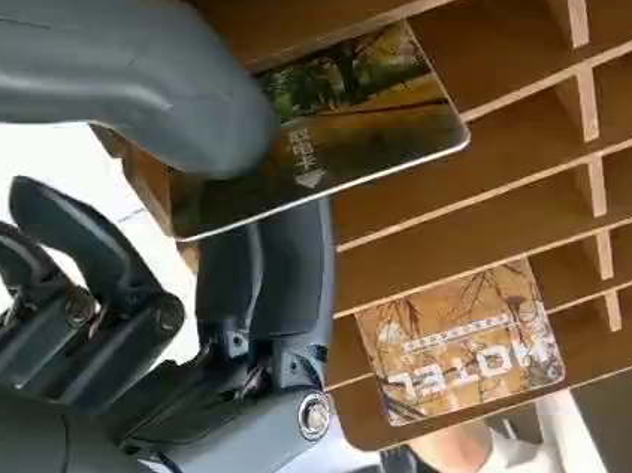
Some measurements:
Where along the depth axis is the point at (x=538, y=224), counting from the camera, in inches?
Approximately 6.9 inches.
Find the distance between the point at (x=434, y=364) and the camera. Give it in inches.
Somewhere near 7.6 inches.
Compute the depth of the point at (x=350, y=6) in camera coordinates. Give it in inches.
It's 5.2 inches away.
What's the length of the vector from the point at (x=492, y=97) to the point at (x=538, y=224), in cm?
About 4.8 centimetres apart.
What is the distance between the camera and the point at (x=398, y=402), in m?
Roughly 0.194 metres.
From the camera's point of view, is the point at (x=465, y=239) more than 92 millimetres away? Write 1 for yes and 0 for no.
1
